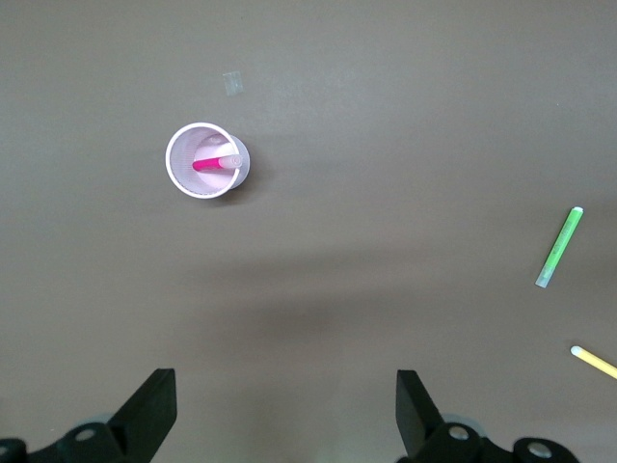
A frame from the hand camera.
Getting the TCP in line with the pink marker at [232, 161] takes 84mm left and 125mm up.
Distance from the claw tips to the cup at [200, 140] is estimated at 427mm.
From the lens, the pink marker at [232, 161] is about 445mm away.
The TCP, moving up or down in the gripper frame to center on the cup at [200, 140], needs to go 163mm up.
